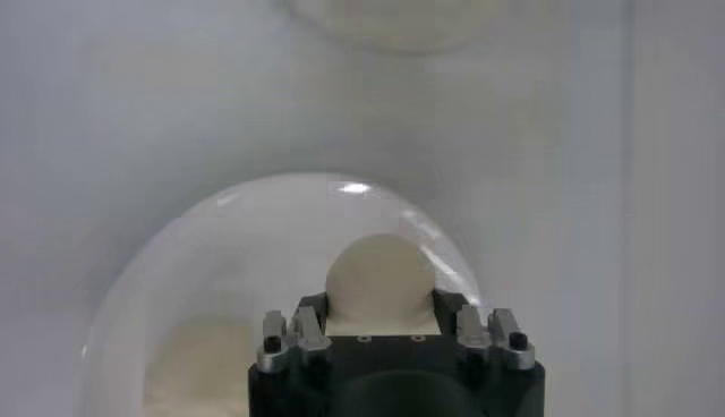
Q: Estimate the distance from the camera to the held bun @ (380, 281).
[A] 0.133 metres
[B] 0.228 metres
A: [B]
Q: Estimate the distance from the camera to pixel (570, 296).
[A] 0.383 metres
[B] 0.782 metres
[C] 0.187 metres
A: [A]
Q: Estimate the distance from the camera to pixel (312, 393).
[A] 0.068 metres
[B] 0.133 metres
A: [B]
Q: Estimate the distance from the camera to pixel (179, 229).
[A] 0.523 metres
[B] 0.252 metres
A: [B]
